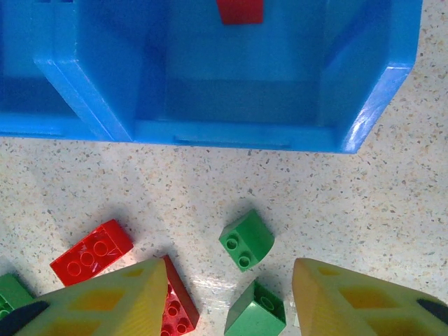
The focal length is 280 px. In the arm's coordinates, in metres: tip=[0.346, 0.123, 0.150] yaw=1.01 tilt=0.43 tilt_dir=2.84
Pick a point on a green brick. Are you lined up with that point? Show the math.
Green brick: pixel (248, 241)
Where the gripper would land: (247, 204)
Error right in the image ~ 0.001 m
Error up in the image ~ -0.023 m
Image right, in the arm's axes = (cos(yaw), sin(yaw)) = (cos(1.01), sin(1.01)) = (0.532, 0.847)
Image up, in the arm's axes = (-sin(yaw), cos(yaw)) = (-0.847, 0.532)
Move = error right * image right + error up * image up = 0.001 * (0.532, 0.847) + (-0.023) * (-0.847, 0.532) = (0.020, -0.011) m
New position = tip + move = (0.346, 0.123) + (0.020, -0.011) = (0.366, 0.112) m
Length of the move = sqrt(0.020**2 + (-0.011)**2) = 0.023 m
Lined up (within 0.02 m)? 0.023 >= 0.02, so no
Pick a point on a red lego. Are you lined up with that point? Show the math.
Red lego: pixel (108, 243)
Where the gripper would land: (247, 204)
Error right in the image ~ -0.116 m
Error up in the image ~ -0.030 m
Image right, in the arm's axes = (cos(yaw), sin(yaw)) = (cos(1.01), sin(1.01)) = (0.532, 0.847)
Image up, in the arm's axes = (-sin(yaw), cos(yaw)) = (-0.847, 0.532)
Move = error right * image right + error up * image up = -0.116 * (0.532, 0.847) + (-0.030) * (-0.847, 0.532) = (-0.036, -0.114) m
New position = tip + move = (0.346, 0.123) + (-0.036, -0.114) = (0.310, 0.009) m
Length of the move = sqrt((-0.036)**2 + (-0.114)**2) = 0.120 m
Lined up (within 0.02 m)? 0.120 >= 0.02, so no
